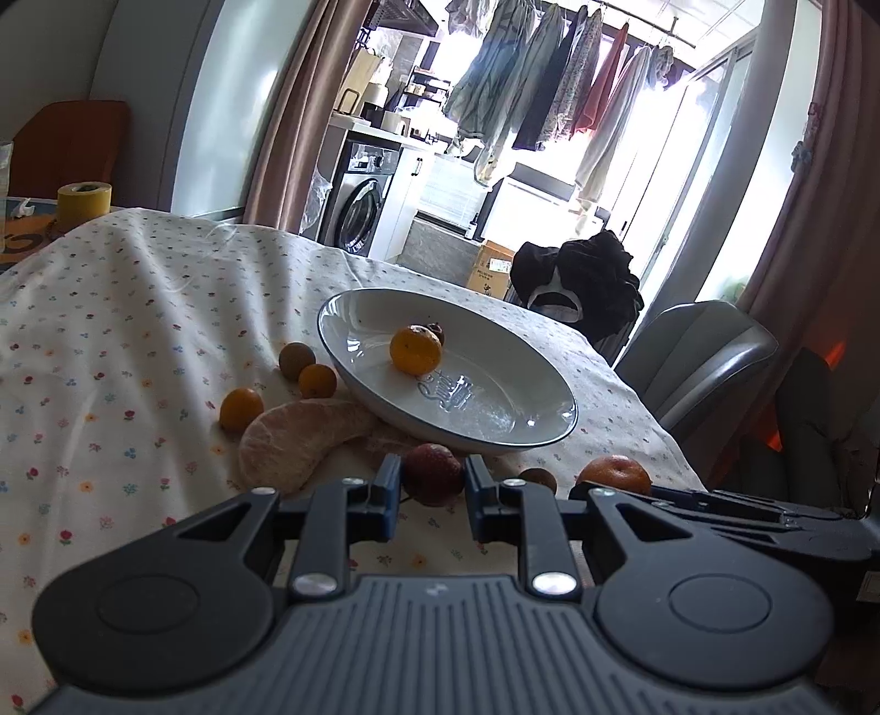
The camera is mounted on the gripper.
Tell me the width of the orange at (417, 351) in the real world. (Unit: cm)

4.0

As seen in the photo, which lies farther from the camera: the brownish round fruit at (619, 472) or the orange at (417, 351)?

orange

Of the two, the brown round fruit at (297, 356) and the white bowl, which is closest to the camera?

brown round fruit

